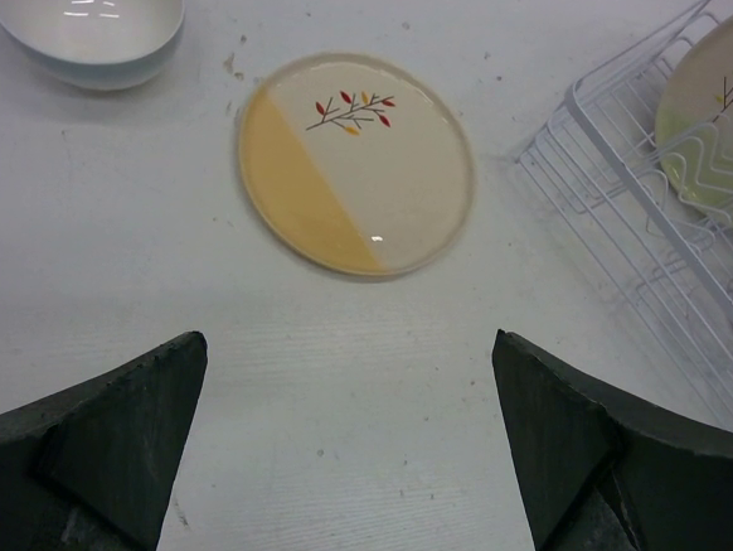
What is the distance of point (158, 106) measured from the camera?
38.5cm

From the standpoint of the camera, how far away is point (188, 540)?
31.0 centimetres

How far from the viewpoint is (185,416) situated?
0.133 meters

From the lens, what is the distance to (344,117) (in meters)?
0.425

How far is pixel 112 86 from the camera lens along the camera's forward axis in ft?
1.123

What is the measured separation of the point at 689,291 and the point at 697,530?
0.528 meters

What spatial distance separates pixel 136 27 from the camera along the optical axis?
1.261 ft

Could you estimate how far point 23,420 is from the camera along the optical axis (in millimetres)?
83

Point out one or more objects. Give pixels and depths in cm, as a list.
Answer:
- green plate (717,115): 47.3 cm
- bowl (87,27): 38.0 cm
- yellow plate (358,165): 41.6 cm

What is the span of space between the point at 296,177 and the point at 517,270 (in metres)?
0.211

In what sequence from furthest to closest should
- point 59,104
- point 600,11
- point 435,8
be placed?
point 600,11 → point 435,8 → point 59,104

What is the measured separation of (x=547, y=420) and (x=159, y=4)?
0.395 metres

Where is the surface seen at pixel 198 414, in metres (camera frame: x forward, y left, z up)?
(0.332, 0.114, -0.094)

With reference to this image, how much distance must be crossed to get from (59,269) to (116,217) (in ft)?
0.168

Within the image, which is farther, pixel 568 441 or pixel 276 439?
pixel 276 439

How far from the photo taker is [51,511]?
78 millimetres

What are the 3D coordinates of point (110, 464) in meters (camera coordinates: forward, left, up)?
(0.094, 0.050, -0.037)

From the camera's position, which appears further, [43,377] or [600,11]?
[600,11]
